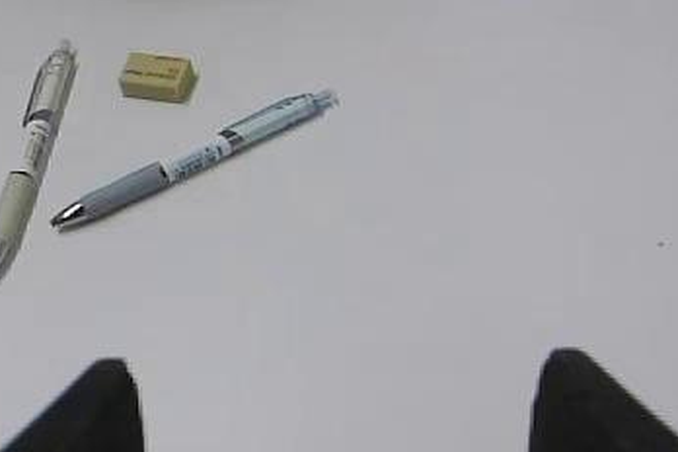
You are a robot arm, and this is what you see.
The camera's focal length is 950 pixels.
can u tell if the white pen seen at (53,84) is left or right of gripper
Left.
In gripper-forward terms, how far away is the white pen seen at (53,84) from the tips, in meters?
0.360m.
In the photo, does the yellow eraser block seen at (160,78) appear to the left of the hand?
Yes.
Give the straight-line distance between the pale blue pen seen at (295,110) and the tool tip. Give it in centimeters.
34.1cm.
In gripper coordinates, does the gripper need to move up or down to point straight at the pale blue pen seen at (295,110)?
Down.
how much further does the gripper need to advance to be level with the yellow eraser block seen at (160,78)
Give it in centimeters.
35.4cm.
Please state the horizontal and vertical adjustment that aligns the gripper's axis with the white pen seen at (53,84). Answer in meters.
Left: 0.133m; down: 0.057m.
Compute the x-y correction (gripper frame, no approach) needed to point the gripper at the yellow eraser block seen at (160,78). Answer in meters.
Left: 0.080m; down: 0.053m.
